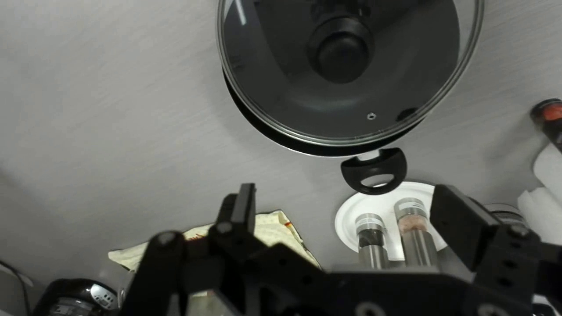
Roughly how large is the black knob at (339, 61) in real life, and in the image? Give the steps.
True span ~ 4.3 cm
Opposite edges: (330, 81), (353, 35)
Apparent span = sqrt((353 - 330)**2 + (81 - 35)**2) = 51 px
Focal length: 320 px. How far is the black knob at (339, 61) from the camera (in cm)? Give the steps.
Depth = focal length * true span / apparent span = 320 * 4.3 / 51 = 27.0 cm
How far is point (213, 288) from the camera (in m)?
0.12
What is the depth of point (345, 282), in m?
0.08
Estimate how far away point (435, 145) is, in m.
0.52
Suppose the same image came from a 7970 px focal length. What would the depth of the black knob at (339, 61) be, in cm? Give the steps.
Depth = focal length * true span / apparent span = 7970 * 4.3 / 51 = 672.0 cm
